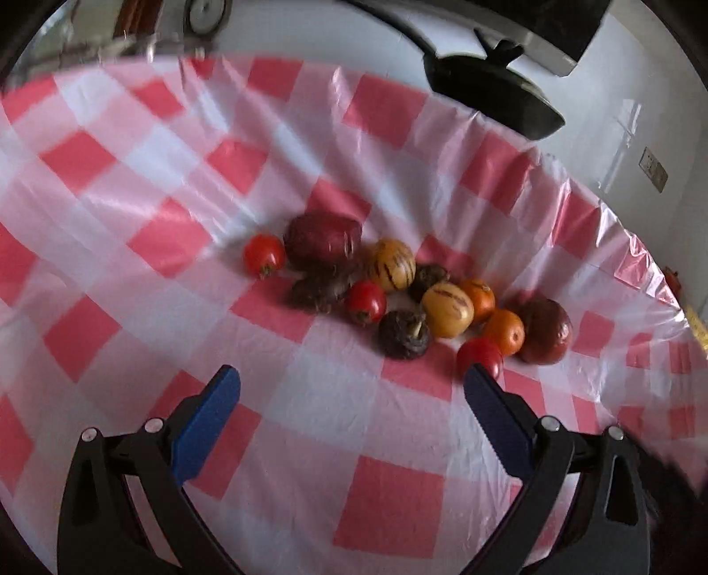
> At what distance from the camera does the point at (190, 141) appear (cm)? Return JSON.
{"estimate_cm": 18.4}
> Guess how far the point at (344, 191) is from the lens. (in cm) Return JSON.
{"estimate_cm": 23.1}
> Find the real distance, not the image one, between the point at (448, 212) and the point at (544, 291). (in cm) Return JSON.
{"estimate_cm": 13.7}
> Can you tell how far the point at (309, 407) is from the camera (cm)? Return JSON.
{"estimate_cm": 14.5}
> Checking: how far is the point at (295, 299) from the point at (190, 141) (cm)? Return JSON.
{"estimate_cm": 17.5}
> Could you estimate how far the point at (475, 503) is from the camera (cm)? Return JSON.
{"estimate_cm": 11.8}
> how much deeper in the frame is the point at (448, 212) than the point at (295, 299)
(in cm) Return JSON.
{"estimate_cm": 3.3}
